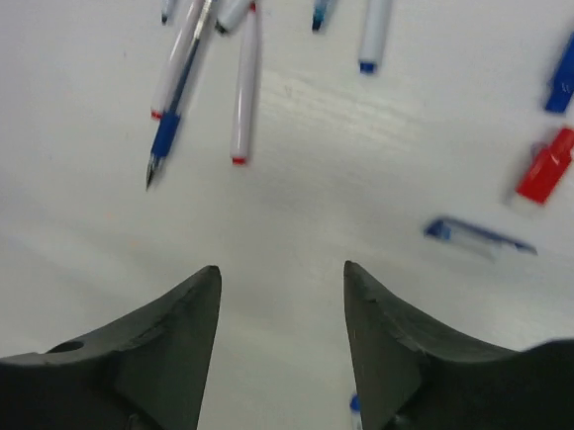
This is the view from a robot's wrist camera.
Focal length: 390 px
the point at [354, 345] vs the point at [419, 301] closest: the point at [354, 345]
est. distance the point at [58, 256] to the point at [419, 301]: 27.1 cm
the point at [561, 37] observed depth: 16.1 cm
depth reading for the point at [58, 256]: 30.8 cm
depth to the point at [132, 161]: 26.3 cm
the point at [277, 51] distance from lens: 21.1 cm
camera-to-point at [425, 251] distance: 19.8 cm
